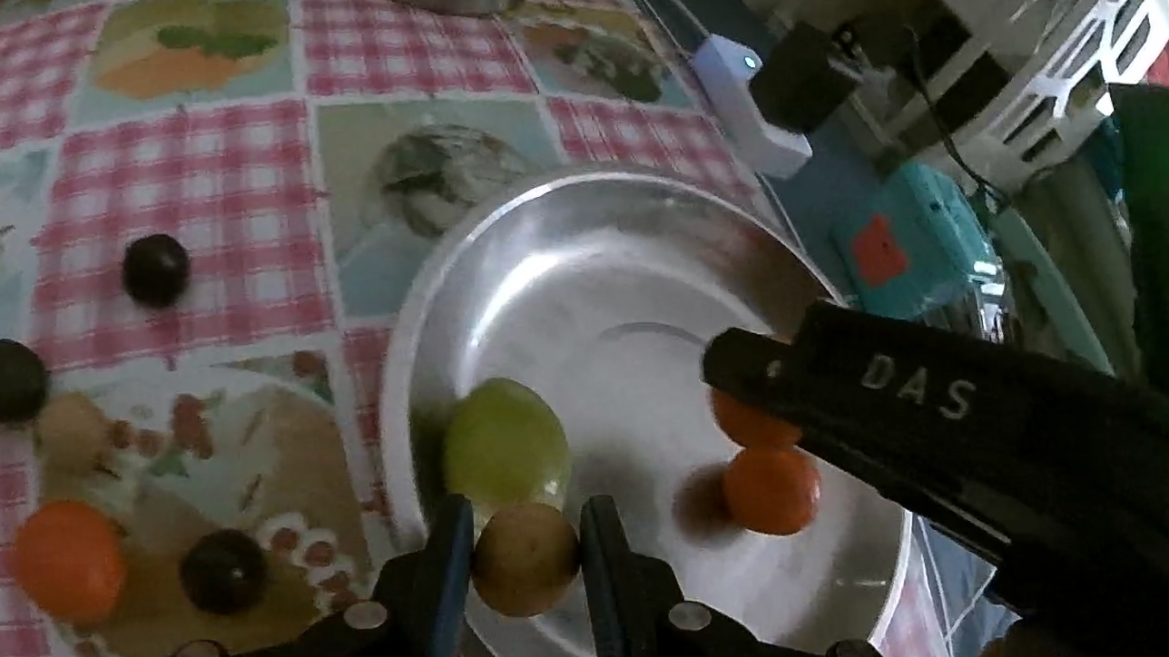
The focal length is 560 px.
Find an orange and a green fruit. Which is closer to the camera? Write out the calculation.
Orange: at (770, 487), depth ≈ 18.4 cm
Green fruit: at (507, 455), depth ≈ 15.6 cm
Compare the depths: 15.6 < 18.4
Closer: green fruit
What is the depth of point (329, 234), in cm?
20.2
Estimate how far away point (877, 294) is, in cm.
29.5
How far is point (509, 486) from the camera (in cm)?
15.3
